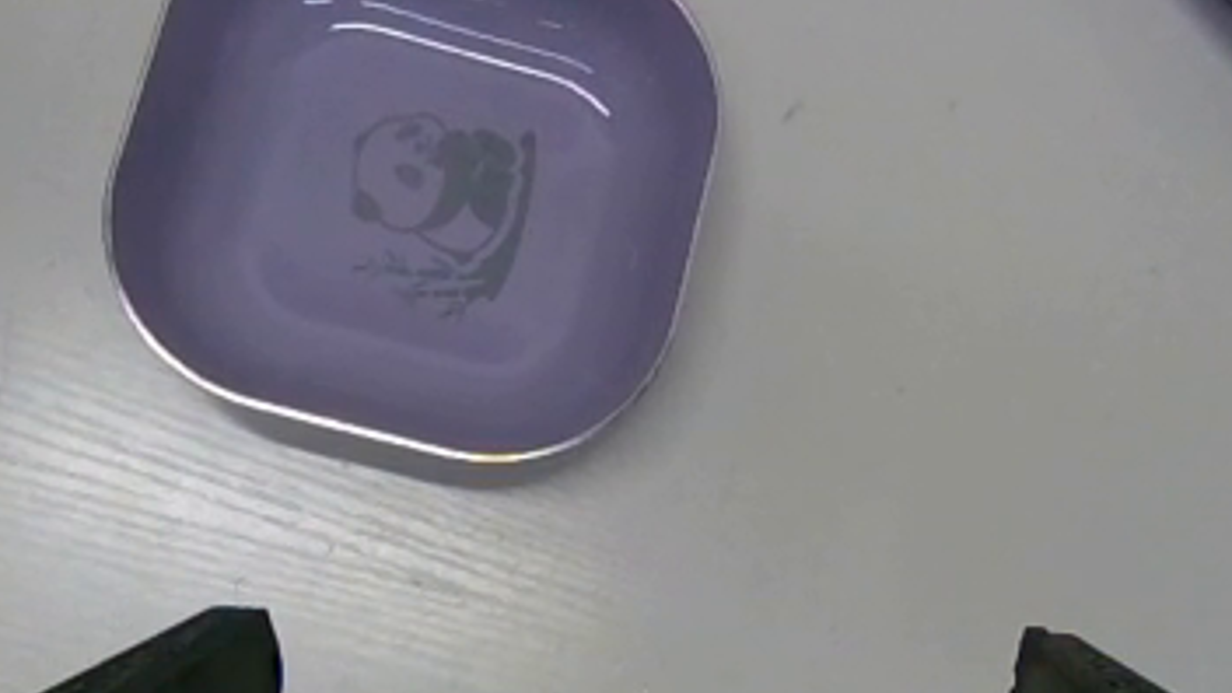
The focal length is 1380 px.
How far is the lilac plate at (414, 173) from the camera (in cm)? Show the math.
Actual size ≈ 14.3 cm
Edges: (141, 93), (690, 250)
Size in the image = √((690 − 141)² + (250 − 93)²) = 571 px
Distance from the camera = focal length × actual size / size in the image = 1380 × 14.3 / 571 = 34.6 cm
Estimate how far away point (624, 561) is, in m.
0.373
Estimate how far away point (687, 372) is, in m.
0.383
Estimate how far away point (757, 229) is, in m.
0.391
